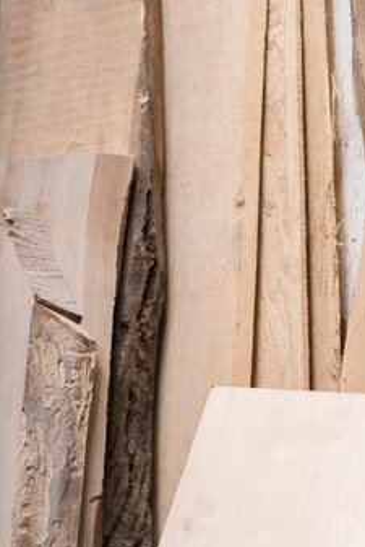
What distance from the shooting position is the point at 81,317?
142cm

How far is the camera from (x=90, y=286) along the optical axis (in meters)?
1.44

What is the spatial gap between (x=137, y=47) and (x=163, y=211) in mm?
213

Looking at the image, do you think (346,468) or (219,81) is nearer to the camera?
(346,468)

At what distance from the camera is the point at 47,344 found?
1374 millimetres

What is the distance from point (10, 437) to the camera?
4.56ft

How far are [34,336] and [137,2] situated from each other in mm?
475

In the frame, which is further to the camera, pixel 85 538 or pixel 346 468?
pixel 85 538

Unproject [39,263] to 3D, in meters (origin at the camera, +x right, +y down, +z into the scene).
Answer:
(-0.17, -0.01, 1.45)

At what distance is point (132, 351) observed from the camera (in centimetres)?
148

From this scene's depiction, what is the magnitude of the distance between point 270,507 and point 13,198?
0.63 meters

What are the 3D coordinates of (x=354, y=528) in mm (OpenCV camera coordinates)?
(155, 230, 1071)

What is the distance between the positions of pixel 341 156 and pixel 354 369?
0.91 feet

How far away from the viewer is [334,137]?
1.45m

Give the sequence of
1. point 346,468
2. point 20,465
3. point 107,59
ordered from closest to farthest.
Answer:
point 346,468 < point 20,465 < point 107,59

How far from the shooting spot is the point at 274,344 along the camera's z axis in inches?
56.6

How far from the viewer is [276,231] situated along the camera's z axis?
4.78 ft

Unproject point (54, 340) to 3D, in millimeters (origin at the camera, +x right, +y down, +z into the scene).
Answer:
(-147, 76, 1371)

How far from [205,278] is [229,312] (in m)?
0.06

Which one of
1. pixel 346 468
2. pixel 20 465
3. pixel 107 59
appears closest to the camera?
pixel 346 468

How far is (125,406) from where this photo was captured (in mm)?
1473

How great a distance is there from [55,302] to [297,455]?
15.5 inches
